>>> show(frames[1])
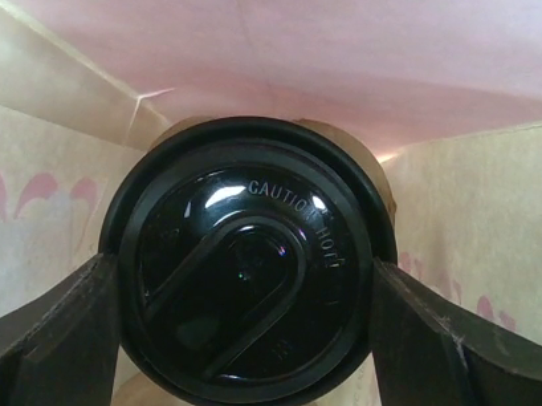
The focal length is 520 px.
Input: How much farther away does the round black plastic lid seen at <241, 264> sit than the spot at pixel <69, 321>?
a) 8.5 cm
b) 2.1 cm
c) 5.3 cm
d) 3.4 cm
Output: c
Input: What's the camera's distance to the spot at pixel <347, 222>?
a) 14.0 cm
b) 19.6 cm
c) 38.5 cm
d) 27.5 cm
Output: a
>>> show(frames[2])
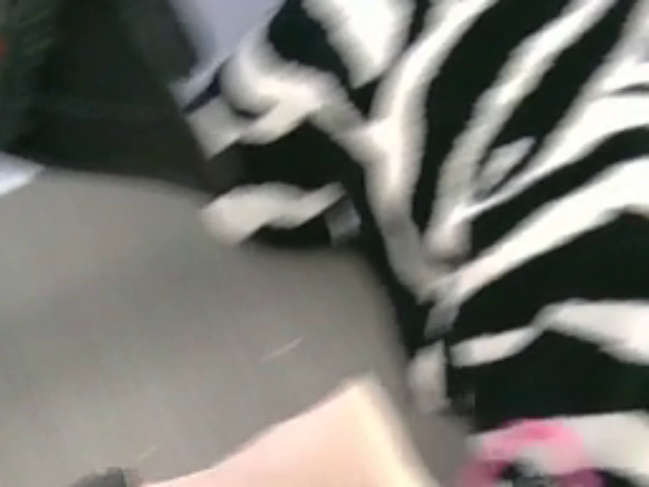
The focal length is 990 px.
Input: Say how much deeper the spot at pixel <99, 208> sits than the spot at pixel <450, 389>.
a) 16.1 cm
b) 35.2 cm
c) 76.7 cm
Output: a
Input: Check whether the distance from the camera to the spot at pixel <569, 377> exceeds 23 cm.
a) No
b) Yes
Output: b
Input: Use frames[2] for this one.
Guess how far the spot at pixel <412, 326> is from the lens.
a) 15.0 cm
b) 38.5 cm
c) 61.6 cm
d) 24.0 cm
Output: c
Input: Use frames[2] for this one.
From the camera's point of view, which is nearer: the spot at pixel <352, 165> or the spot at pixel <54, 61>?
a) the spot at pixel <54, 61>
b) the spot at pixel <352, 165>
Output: a
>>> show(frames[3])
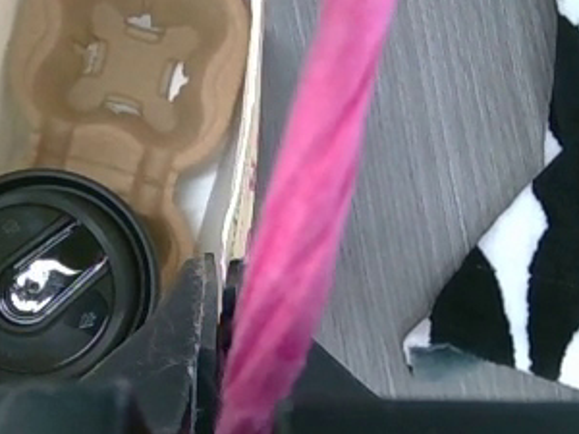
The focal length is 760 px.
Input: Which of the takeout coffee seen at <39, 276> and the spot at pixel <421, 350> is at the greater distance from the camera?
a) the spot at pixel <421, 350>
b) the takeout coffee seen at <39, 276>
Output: a
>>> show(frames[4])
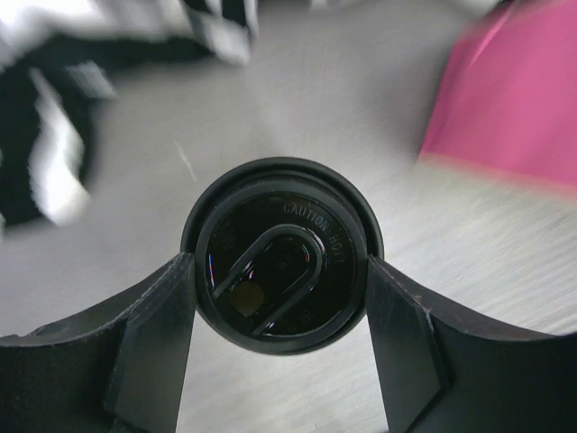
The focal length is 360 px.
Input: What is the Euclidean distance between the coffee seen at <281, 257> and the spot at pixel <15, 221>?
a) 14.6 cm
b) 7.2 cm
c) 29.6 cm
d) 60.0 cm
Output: c
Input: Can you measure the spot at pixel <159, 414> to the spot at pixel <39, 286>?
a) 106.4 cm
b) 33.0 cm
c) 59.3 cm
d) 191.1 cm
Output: b
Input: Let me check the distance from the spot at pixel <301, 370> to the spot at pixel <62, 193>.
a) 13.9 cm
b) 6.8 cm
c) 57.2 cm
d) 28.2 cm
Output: d
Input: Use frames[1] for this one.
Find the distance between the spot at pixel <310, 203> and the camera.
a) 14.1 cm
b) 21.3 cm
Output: a
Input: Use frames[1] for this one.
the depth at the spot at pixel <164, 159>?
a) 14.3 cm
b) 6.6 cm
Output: a
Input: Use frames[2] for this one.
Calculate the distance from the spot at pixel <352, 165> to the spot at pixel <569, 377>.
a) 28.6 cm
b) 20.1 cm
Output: b
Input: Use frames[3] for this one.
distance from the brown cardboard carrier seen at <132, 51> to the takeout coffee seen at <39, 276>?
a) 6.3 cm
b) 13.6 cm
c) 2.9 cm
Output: b
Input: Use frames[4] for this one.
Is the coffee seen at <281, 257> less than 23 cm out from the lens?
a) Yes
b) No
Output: a
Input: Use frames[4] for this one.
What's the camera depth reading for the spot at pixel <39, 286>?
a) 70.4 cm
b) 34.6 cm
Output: b
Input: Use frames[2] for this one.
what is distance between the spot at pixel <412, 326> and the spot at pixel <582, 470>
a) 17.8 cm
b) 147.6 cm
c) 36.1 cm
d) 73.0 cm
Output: a
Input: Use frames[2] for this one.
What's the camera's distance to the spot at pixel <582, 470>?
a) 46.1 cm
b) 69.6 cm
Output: a
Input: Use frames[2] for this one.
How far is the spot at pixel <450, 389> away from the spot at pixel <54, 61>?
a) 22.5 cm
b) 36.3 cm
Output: b
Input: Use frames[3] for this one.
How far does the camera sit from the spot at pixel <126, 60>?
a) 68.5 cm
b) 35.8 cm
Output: b
